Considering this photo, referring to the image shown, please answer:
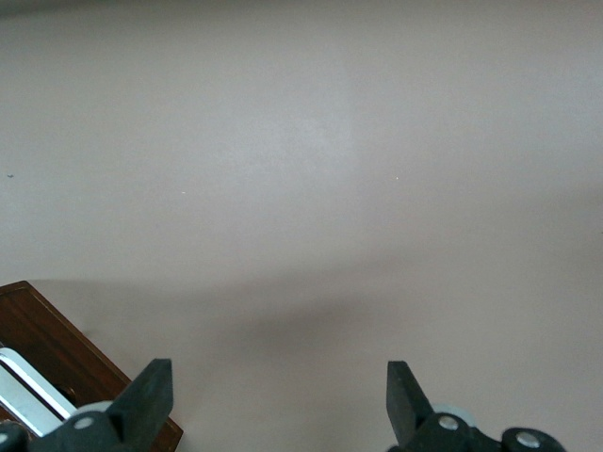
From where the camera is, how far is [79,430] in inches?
3.83

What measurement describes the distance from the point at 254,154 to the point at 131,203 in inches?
8.24

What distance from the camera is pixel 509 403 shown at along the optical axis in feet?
2.08

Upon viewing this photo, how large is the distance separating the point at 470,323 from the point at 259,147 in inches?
17.90

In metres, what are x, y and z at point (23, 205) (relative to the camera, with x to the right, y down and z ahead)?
(-0.441, -0.040, 0.569)

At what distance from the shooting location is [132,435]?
11.2 centimetres

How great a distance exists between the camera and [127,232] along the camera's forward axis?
578 millimetres

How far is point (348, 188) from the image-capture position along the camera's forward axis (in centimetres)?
57.8

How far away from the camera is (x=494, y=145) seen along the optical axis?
573 millimetres

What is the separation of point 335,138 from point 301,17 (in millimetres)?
186

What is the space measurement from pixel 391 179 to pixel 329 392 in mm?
375

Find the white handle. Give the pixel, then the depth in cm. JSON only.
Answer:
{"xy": [28, 390], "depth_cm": 45.3}

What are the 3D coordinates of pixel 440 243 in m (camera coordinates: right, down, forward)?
(0.222, 0.020, 0.593)

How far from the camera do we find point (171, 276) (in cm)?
59.1

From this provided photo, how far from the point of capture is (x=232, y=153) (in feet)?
1.86
